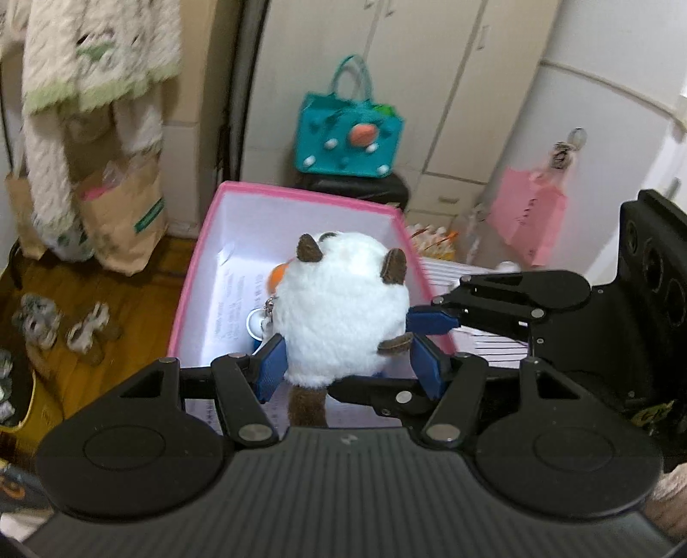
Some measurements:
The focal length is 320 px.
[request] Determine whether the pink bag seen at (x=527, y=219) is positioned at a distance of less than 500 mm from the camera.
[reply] No
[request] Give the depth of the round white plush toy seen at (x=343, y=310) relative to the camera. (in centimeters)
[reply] Estimated at 14.0 cm.
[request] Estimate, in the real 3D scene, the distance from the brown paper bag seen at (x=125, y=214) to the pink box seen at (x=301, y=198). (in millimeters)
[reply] approx 779 mm
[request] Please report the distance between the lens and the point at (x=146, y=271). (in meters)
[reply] Approximately 1.114 m.
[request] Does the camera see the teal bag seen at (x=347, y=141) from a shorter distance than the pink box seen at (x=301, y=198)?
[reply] No
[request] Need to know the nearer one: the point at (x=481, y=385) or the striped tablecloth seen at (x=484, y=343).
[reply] The point at (x=481, y=385), it seems.
